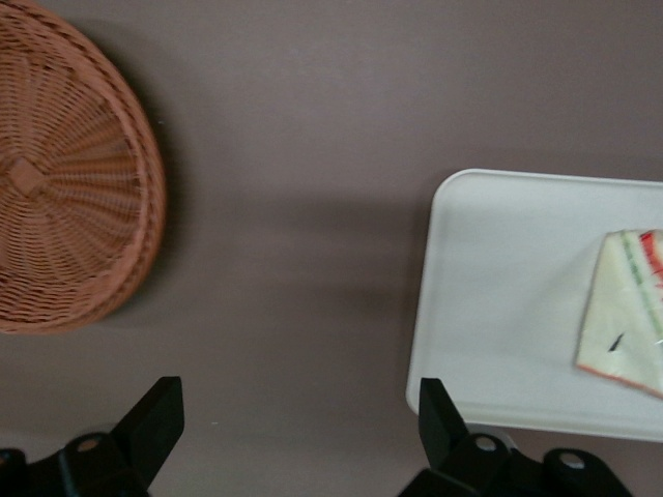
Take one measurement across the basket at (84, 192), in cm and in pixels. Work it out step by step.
True span ~ 24.6 cm
Edges: (82, 35), (82, 324)
Apparent span = 324 - 35 = 289 px
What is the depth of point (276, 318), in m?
0.419
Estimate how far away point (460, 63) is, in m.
0.338
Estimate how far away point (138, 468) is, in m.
0.115
